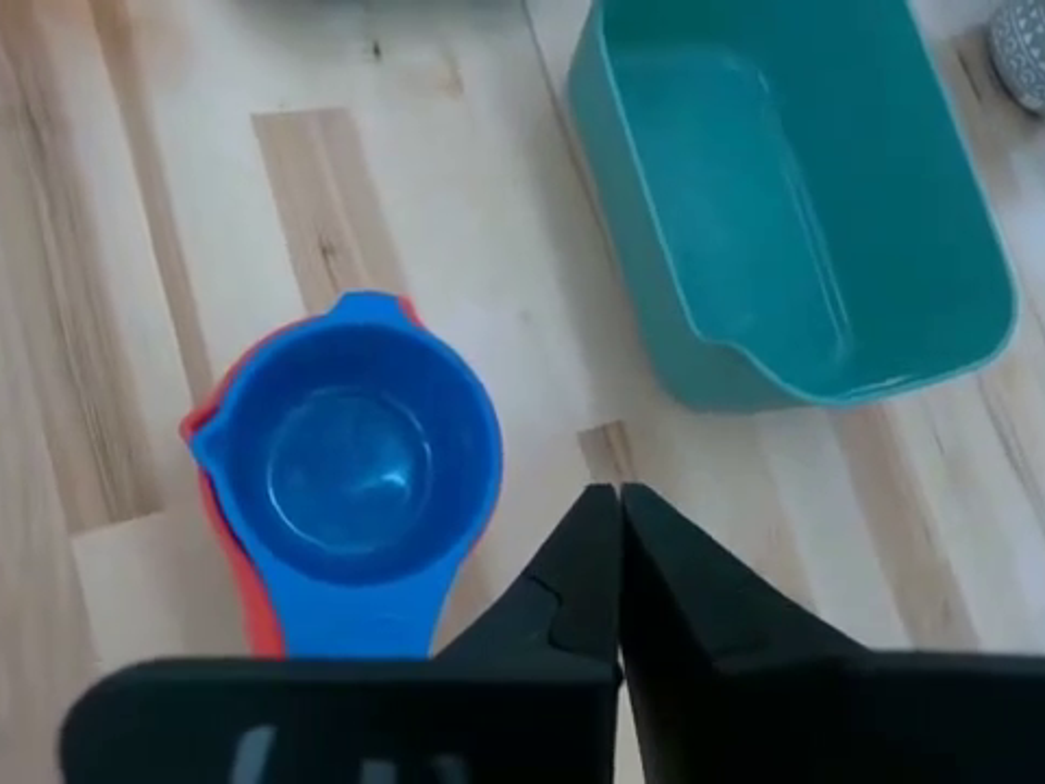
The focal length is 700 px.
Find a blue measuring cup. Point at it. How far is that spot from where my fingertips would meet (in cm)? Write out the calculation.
Where the fingertips would meet: at (616, 514), depth ≈ 10.9 cm
Blue measuring cup: at (347, 449), depth ≈ 23.6 cm
Forward = object depth − fingertip depth = 23.6 − 10.9 = 12.7 cm
Right of the fingertips ≈ -7.9 cm
Down from the fingertips ≈ 0.0 cm
Straight-line distance = √(forward² + right² + down²) = √(12.7² + (-7.9)² + 0.0²) = 15.0 cm
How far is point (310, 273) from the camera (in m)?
0.263
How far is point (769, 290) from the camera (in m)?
0.343
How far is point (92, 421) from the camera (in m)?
0.225
